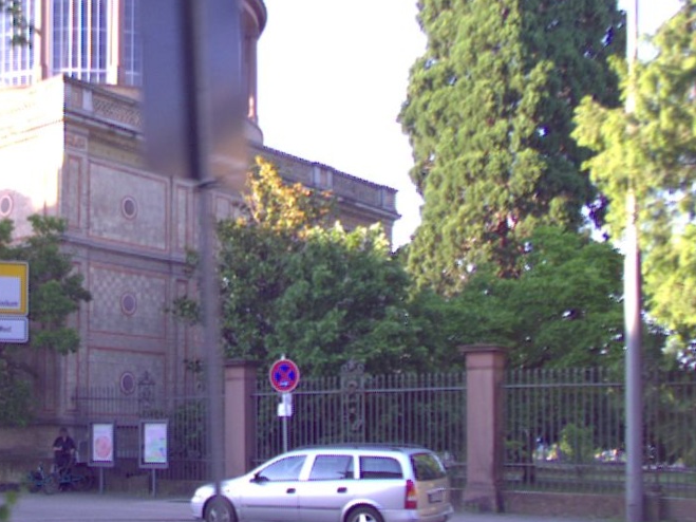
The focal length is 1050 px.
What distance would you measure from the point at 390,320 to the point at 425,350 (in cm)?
99

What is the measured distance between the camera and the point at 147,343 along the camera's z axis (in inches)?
1156

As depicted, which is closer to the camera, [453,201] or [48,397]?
[48,397]

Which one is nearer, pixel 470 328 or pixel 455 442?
pixel 455 442

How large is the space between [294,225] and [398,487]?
39.8 ft

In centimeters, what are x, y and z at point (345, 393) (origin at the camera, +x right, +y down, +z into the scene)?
(-7, 273, 2275)

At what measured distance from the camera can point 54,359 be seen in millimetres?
26448

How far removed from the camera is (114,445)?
81.1 ft

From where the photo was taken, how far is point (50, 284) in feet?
80.5

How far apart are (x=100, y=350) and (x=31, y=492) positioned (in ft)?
79.6

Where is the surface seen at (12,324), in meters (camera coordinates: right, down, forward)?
(-6.96, 1.22, 21.29)

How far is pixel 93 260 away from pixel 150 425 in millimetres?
5735

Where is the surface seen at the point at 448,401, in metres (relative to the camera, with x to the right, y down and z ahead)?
(2.21, 3.12, 24.86)

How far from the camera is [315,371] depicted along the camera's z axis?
2363 centimetres

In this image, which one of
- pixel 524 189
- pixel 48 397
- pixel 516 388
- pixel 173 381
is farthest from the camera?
pixel 524 189

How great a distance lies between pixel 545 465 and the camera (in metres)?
20.6

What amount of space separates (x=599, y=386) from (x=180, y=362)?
12189mm

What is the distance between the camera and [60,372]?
26.3 meters

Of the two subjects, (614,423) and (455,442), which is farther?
(614,423)

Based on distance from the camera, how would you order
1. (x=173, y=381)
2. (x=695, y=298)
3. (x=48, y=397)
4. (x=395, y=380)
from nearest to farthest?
(x=695, y=298) < (x=395, y=380) < (x=48, y=397) < (x=173, y=381)

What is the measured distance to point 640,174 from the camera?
1817 centimetres

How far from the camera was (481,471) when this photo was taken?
68.8ft

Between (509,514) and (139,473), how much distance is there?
9.18 metres
